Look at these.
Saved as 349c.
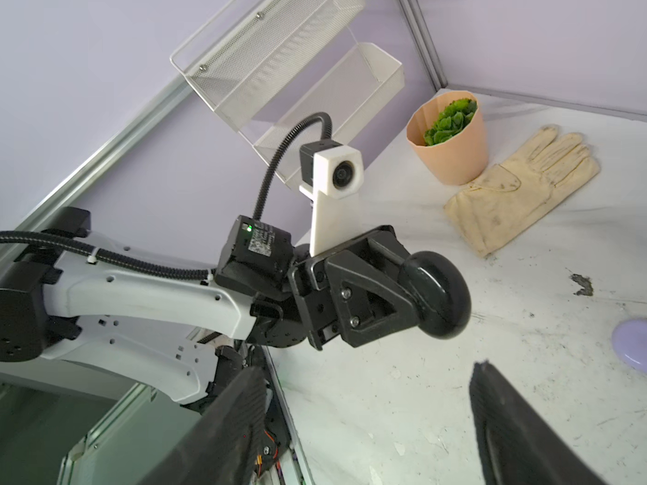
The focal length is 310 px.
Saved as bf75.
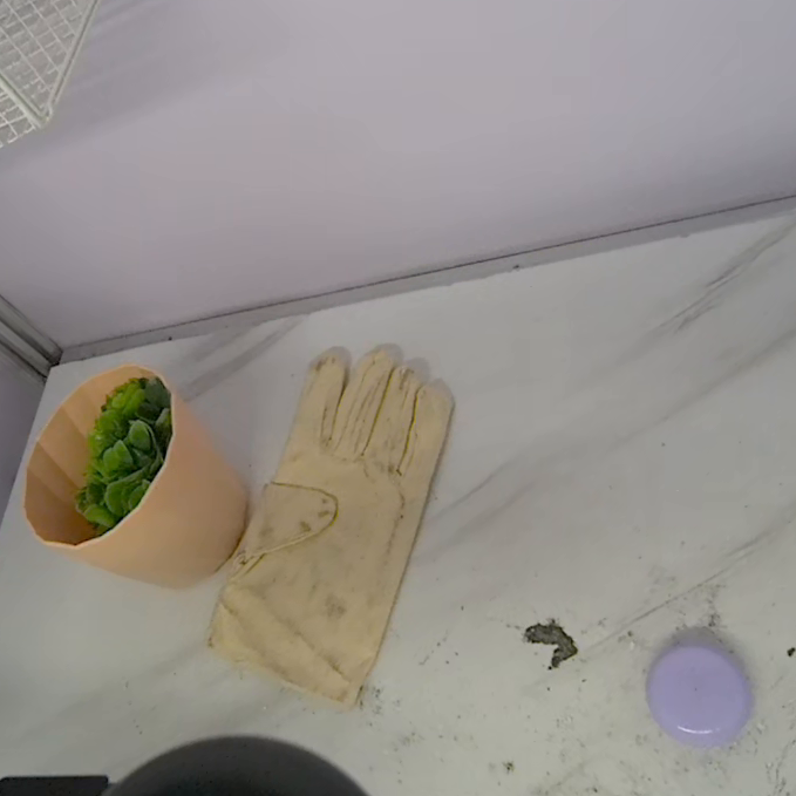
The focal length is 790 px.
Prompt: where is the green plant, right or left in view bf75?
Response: Left.

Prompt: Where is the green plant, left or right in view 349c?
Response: Right.

